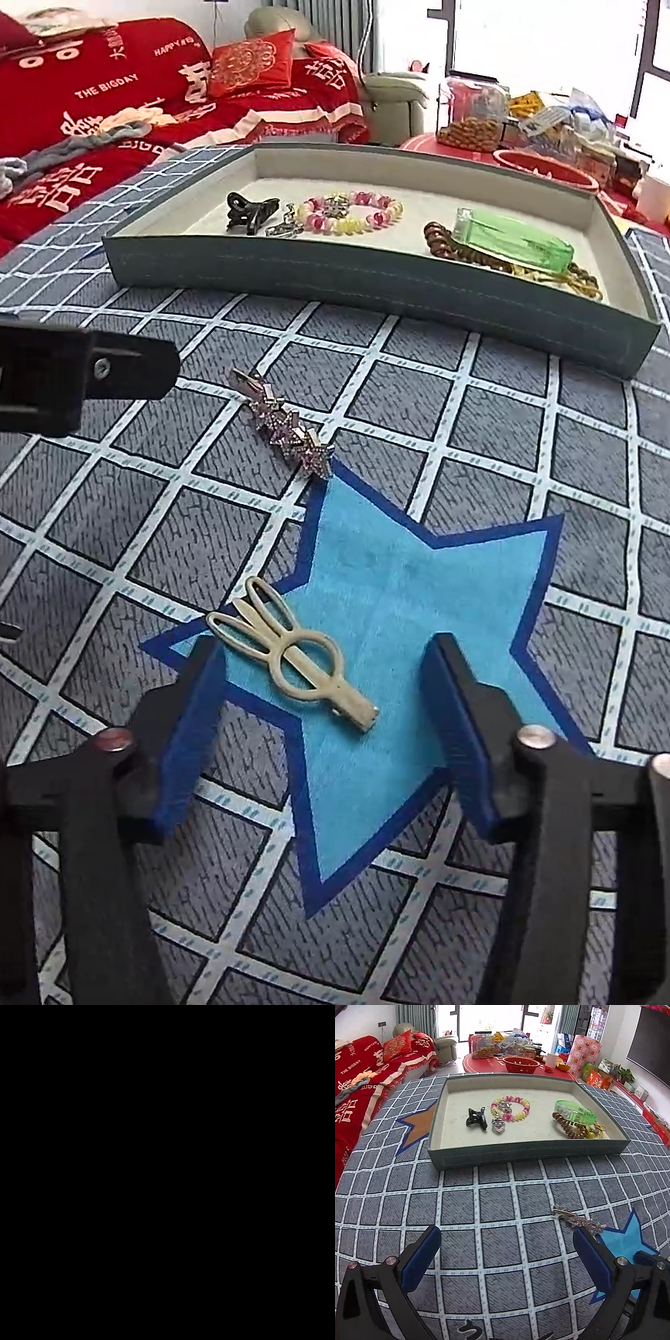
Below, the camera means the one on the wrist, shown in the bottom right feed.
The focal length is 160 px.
Prompt: Compare the depth of pixel (490, 1196) and pixel (536, 1264). Which is farther?
Response: pixel (490, 1196)

Prompt: Give me the direct distance from pixel (536, 1264) to pixel (566, 1198). I need it in inches.
Response: 4.3 inches

Prompt: Tell me how far into the scene pixel (577, 1095) sits, measured from the camera. I need it in inches.
Response: 14.6 inches

Prompt: what depth is pixel (566, 1198) at
I need it in inches.
Response: 9.1 inches

Prompt: 10 inches — is pixel (528, 1273) closer than that to the camera? Write 1 for yes and 0 for no.
Response: 1

Prompt: Farther one, pixel (461, 1144) or pixel (409, 1236)?
Response: pixel (461, 1144)

